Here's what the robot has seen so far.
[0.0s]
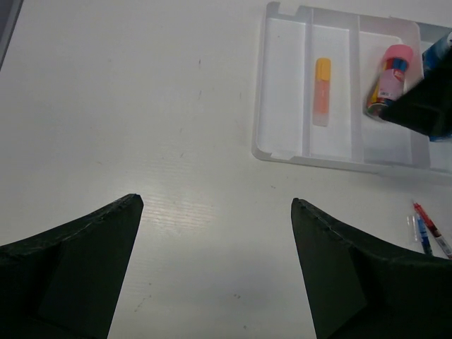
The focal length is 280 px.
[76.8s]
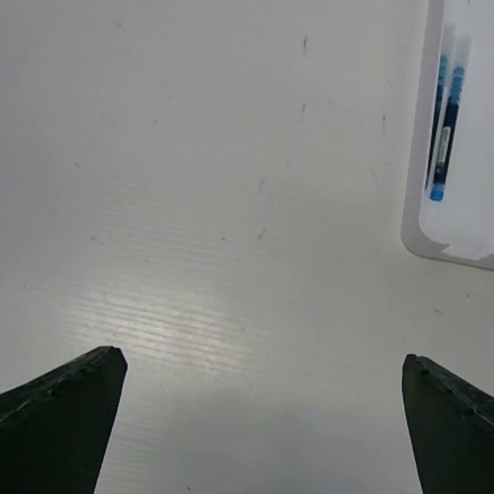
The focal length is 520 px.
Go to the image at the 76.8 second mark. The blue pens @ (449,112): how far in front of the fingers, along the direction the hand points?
11.5 inches
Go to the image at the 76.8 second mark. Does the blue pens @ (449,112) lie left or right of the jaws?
Right
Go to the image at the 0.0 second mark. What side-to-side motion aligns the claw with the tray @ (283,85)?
Right 3.8 inches
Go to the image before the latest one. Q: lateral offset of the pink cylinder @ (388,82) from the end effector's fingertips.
Right 10.0 inches
